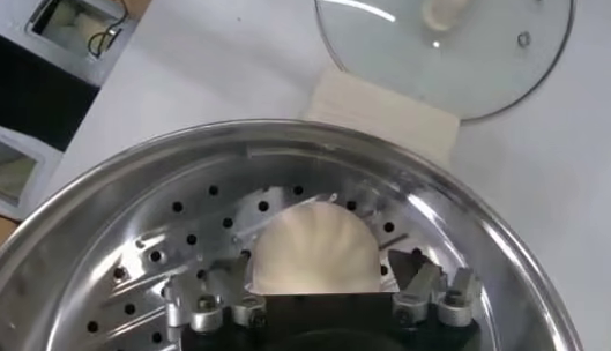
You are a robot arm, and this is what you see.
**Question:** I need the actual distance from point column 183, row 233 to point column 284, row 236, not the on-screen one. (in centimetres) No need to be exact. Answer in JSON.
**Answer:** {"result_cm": 6}

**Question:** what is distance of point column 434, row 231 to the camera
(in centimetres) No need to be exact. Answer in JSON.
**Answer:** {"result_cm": 23}

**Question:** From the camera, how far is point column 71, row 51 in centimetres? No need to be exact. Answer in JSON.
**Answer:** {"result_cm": 92}

